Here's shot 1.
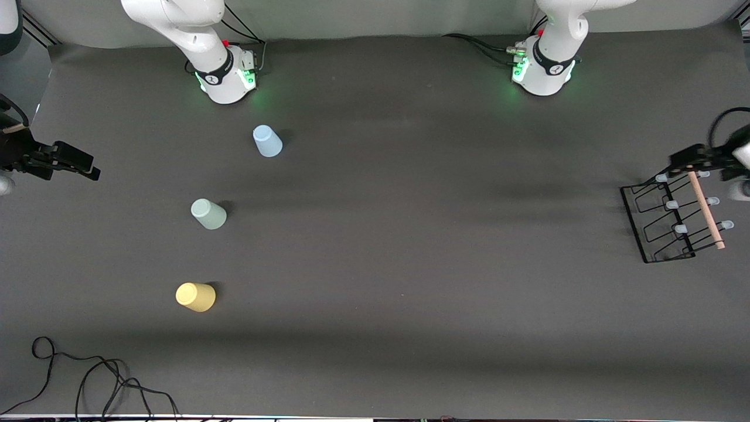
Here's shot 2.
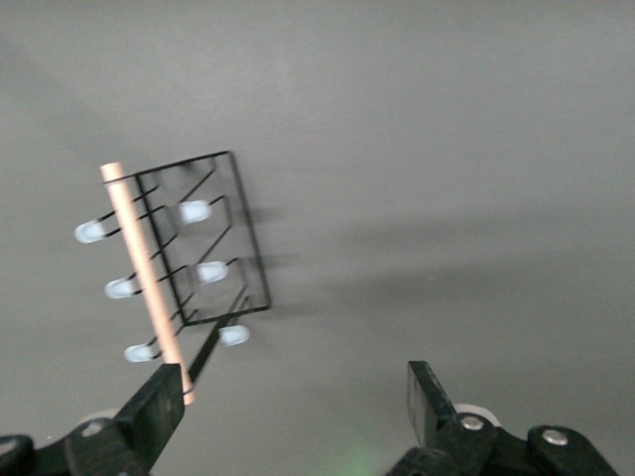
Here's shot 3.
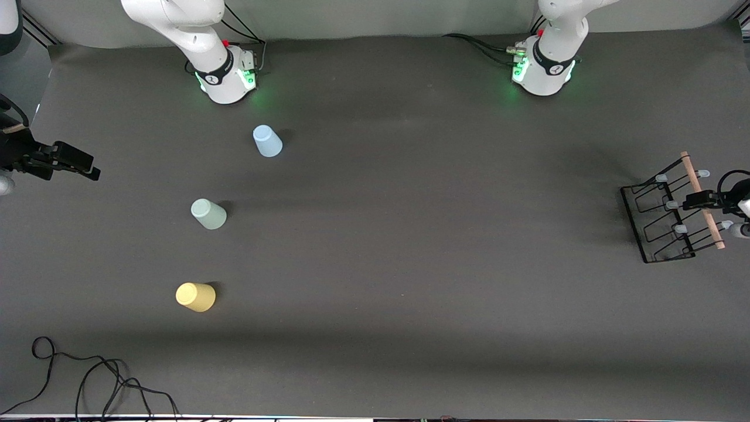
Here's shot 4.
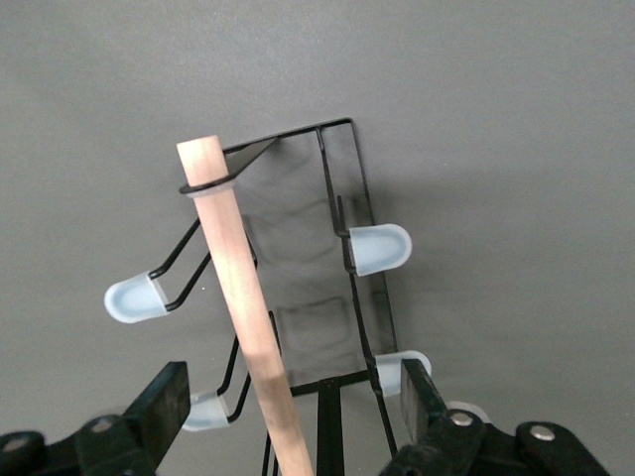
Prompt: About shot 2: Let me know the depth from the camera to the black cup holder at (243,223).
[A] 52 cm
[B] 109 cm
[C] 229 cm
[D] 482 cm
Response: [A]

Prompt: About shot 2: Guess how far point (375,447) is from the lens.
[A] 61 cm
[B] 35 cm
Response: [A]

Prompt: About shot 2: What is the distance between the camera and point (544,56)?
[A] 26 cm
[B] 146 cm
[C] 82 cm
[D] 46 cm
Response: [D]

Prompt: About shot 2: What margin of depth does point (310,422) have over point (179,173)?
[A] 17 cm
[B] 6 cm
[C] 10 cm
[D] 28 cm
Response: [C]

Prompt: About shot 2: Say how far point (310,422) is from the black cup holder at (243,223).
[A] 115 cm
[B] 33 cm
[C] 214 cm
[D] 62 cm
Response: [B]

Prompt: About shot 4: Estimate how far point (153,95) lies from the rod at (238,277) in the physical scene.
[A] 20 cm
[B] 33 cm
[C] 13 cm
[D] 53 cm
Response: [A]

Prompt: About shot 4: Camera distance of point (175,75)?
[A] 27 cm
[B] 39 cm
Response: [A]

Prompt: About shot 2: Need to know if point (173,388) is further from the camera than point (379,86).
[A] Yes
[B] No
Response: [B]

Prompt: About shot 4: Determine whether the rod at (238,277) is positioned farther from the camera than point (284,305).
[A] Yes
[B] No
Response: [B]

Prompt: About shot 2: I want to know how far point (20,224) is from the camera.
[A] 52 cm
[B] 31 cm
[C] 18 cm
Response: [A]

